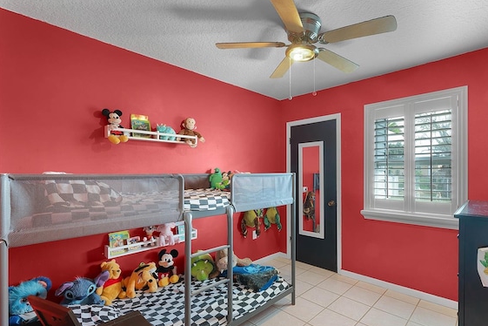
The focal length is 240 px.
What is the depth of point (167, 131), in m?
2.523
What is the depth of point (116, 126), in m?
2.154
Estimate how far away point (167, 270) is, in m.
2.521
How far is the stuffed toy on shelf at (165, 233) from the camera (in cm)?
243.6
